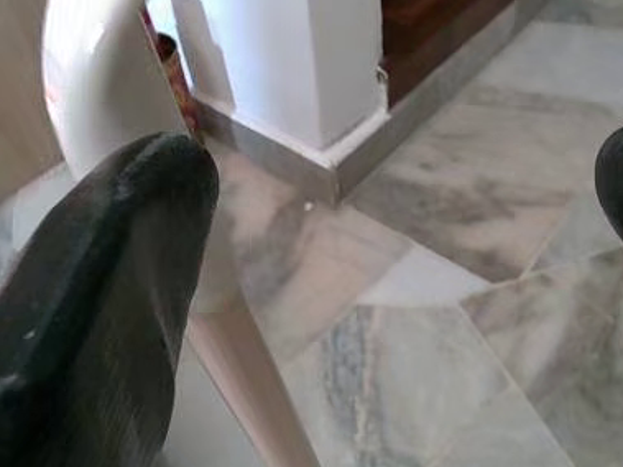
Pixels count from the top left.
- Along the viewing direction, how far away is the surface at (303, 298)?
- Roughly 99 cm
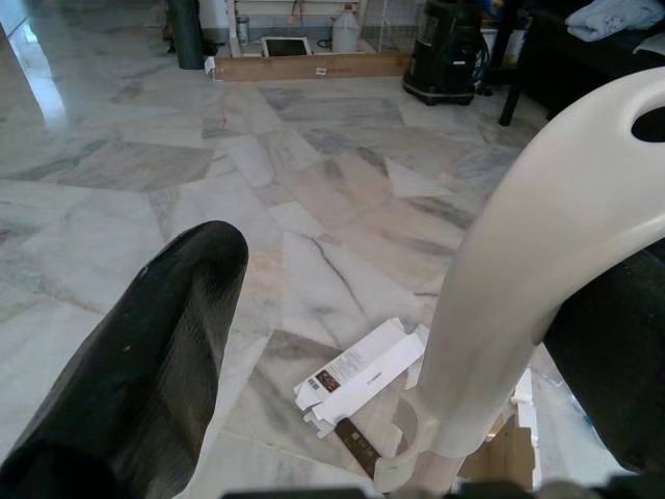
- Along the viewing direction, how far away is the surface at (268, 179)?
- Roughly 141 cm
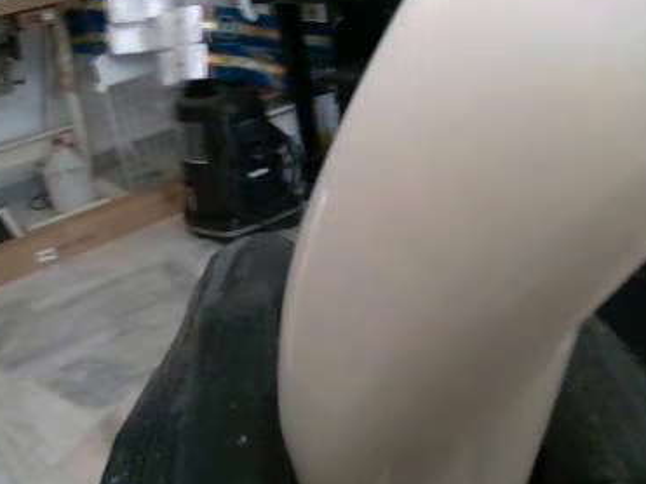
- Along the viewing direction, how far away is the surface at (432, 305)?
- Roughly 7 cm
